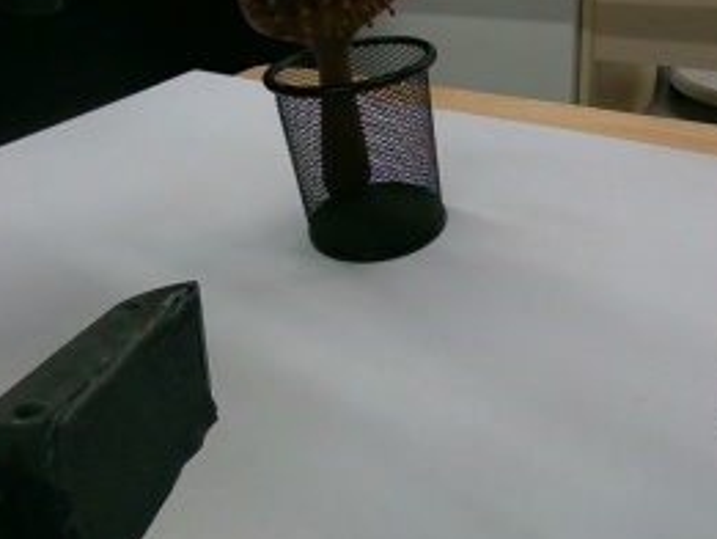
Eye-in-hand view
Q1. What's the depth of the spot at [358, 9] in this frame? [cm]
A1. ~28.3 cm.

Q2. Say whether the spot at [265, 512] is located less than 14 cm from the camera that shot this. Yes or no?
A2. No.

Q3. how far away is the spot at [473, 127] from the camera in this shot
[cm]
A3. ~46.1 cm.

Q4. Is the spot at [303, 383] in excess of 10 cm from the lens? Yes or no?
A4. Yes.

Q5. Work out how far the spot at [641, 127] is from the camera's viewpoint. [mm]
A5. ~452 mm.

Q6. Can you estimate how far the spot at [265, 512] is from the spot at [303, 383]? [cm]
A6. ~6.2 cm.

